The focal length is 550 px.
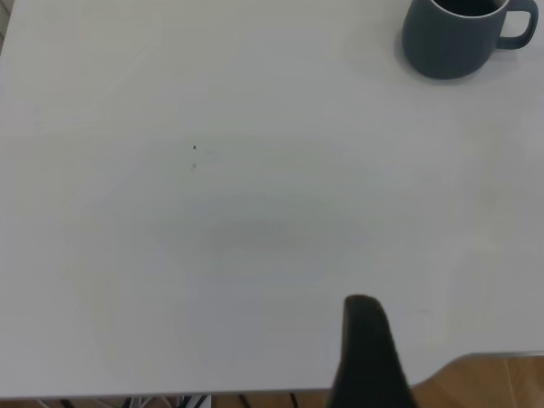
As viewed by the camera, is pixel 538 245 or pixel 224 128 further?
pixel 224 128

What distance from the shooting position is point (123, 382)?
46.2 cm

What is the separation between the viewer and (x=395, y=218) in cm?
52.0

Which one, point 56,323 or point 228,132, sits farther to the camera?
point 228,132

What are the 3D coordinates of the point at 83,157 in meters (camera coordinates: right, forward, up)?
(-0.189, 0.562, 0.047)

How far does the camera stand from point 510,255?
0.500m

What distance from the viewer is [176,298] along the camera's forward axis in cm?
49.2

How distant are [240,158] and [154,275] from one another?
14.3 centimetres

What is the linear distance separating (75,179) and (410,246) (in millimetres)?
328

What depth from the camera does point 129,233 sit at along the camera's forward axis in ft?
1.714

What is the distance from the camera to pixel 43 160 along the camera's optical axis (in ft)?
1.843

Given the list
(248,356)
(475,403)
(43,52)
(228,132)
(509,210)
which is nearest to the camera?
(248,356)

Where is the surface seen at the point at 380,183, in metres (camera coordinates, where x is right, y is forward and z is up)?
(0.105, 0.537, 0.020)

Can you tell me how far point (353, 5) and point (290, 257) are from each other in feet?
1.040

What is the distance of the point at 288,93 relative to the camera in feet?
1.932

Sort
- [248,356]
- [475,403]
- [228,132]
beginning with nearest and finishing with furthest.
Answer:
[248,356] → [228,132] → [475,403]

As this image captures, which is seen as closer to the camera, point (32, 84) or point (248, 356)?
point (248, 356)

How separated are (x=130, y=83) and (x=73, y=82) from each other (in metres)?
0.061

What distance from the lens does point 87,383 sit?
1.517 feet

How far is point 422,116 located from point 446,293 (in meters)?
0.187

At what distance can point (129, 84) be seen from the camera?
0.601 meters

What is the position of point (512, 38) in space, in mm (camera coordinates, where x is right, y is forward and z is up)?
(251, 587, 173)

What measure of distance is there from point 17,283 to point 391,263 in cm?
33.7
